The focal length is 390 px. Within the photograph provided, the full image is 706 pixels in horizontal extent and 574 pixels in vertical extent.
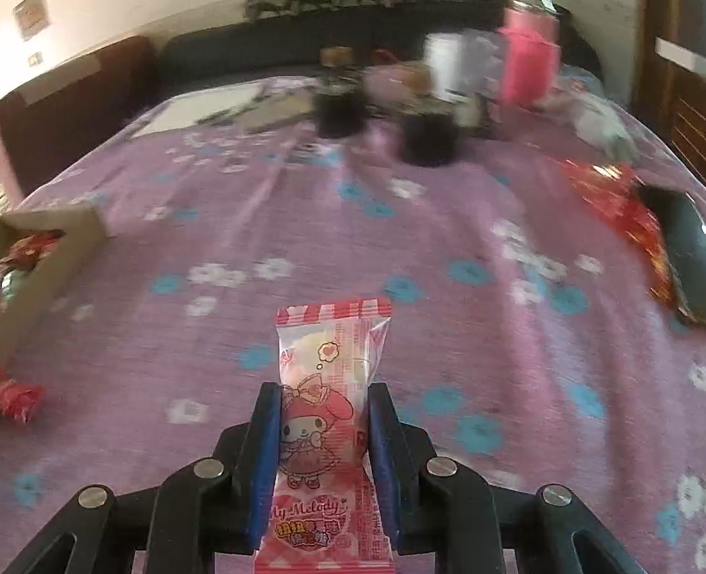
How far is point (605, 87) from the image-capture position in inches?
48.51

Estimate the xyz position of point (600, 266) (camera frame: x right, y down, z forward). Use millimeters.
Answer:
(176, -15, 237)

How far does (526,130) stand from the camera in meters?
0.398

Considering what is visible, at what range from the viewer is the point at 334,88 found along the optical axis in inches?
15.99

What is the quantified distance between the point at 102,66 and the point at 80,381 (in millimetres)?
1685

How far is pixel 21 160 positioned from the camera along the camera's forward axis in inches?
37.97

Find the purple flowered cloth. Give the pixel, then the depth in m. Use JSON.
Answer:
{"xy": [437, 250], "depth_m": 0.261}

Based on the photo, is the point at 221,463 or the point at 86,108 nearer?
the point at 221,463

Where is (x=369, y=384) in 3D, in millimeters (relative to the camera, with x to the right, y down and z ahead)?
(5, 29, 115)

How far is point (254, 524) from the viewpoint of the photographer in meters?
0.065

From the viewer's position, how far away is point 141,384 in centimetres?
19.7

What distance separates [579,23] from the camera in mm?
1144

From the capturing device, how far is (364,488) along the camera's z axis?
10.1cm

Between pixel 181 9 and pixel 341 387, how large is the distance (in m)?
2.041

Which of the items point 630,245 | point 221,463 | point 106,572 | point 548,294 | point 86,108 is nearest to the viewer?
point 106,572

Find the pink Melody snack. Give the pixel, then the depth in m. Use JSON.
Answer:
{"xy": [324, 446], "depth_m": 0.105}

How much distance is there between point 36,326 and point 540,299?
0.366 metres

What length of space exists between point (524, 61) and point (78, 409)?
599 mm

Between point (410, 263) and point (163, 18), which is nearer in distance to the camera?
point (410, 263)
